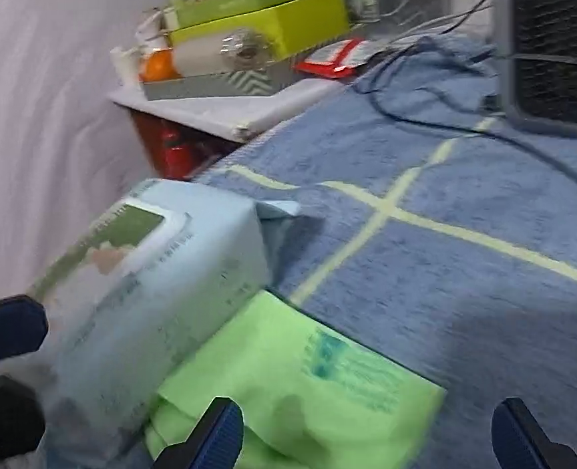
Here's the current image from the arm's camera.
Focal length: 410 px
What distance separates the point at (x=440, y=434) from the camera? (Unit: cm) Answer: 12.2
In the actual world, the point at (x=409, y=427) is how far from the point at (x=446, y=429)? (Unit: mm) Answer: 13
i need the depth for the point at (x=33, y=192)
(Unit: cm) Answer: 90.5
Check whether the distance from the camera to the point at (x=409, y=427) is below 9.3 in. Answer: yes
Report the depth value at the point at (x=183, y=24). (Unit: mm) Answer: 603
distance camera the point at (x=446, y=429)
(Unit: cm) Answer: 12.3
